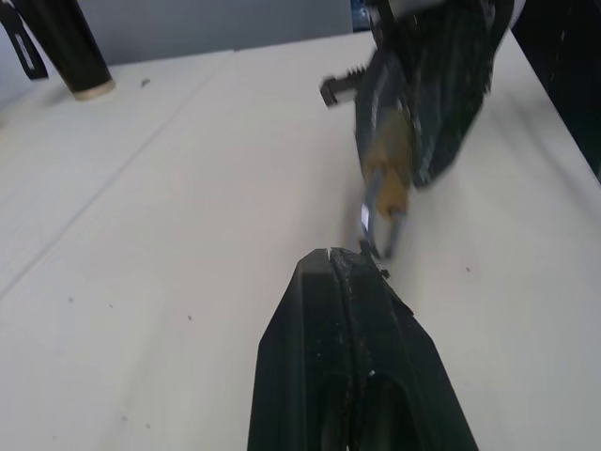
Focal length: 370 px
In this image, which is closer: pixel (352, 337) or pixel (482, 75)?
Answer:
The nearer one is pixel (352, 337).
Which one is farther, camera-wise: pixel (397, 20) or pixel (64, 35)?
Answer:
It's pixel (64, 35).
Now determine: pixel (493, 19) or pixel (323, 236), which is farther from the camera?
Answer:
The farther one is pixel (323, 236).
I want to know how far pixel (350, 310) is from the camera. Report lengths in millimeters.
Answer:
67 millimeters.
